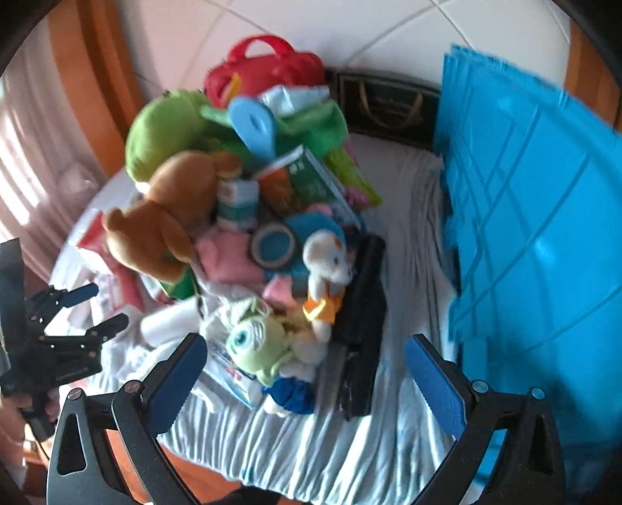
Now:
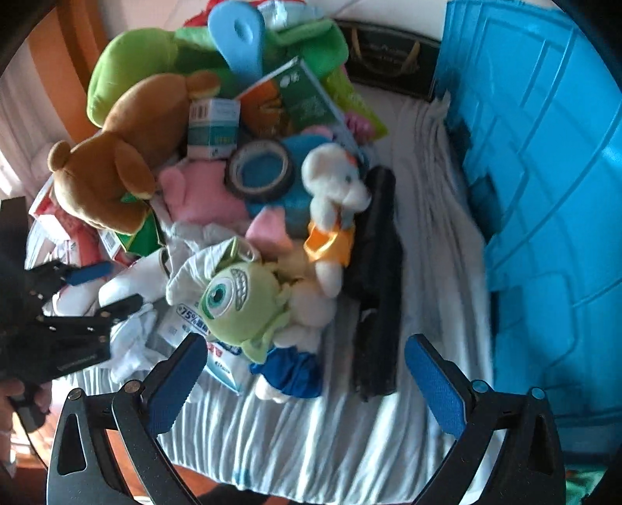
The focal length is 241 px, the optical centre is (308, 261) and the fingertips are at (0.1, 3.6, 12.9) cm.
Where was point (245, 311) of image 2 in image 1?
[261, 350]
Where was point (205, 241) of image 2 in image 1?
[233, 297]
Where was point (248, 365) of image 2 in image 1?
[260, 387]
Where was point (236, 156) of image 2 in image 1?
[256, 234]
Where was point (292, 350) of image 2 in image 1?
[292, 379]
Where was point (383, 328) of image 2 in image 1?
[362, 366]
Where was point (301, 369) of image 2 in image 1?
[298, 392]
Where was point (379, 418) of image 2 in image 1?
[357, 434]
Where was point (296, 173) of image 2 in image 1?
[300, 250]
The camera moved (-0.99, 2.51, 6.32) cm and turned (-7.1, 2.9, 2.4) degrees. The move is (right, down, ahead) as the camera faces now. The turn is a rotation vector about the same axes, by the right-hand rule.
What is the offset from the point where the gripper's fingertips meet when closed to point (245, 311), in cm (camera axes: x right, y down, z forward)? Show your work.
Same point in image 1: (261, 350)
Lens distortion: too large to triangulate
Estimated depth: about 13.5 cm
Right of the camera: about -3.7 cm
Down from the camera: about 2.9 cm
Offset = (right, down, depth) - fingertips = (-3.7, 2.9, 13.5) - (0.1, 3.6, 12.9) = (-3.8, -0.7, 0.6) cm
Between the fingers? maybe
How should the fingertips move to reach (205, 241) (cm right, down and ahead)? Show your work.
Same point in image 1: (233, 297)
Lens distortion: too large to triangulate
Estimated depth: about 15.9 cm
Right of the camera: about -7.2 cm
Down from the camera: about -1.4 cm
Offset = (right, down, depth) - fingertips = (-7.2, -1.4, 15.9) - (0.1, 3.6, 12.9) = (-7.3, -5.0, 3.0) cm
Between the fingers? no
